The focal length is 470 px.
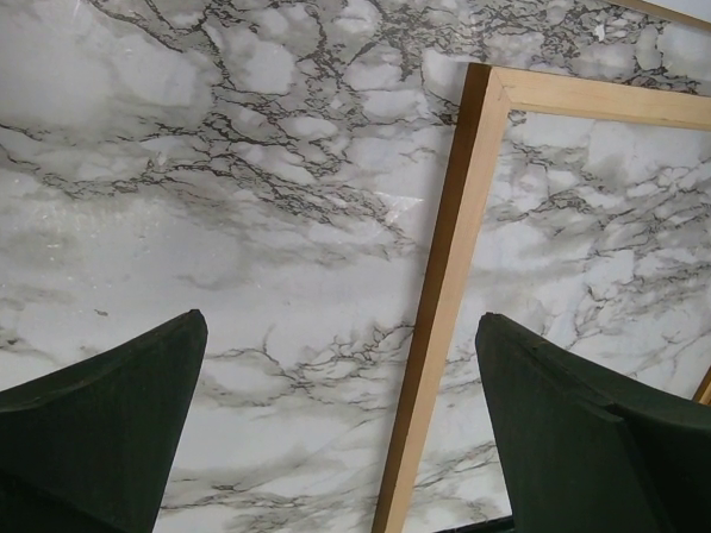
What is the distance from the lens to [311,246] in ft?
0.802

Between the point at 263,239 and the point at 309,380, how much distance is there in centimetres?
9.8

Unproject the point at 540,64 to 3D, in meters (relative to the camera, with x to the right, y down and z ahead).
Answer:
(0.094, -0.103, 0.236)

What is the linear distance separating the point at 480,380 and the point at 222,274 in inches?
7.85

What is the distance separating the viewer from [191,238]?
0.733 feet

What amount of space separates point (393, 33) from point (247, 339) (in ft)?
0.563

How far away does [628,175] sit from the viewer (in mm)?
287

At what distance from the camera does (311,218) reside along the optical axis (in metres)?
0.237

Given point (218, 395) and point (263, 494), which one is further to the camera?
point (263, 494)

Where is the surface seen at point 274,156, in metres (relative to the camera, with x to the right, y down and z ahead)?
(-0.038, -0.051, 0.218)

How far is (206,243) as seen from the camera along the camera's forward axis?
0.744ft

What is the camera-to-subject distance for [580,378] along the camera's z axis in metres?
0.089

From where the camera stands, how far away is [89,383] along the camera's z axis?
8.9 centimetres

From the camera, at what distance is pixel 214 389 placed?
0.267 m

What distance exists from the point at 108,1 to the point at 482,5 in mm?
158

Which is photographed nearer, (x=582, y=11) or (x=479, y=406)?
(x=582, y=11)

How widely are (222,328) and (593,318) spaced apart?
262 millimetres

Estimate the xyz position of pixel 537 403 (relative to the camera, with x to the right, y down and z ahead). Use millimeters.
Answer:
(39, 29, 99)

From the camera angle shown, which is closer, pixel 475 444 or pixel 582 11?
pixel 582 11

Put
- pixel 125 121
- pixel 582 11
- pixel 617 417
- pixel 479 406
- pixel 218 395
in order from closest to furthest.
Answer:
pixel 617 417 < pixel 125 121 < pixel 582 11 < pixel 218 395 < pixel 479 406

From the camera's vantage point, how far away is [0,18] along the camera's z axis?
167mm

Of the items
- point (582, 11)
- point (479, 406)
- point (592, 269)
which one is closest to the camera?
point (582, 11)

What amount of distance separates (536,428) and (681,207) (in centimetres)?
29.4
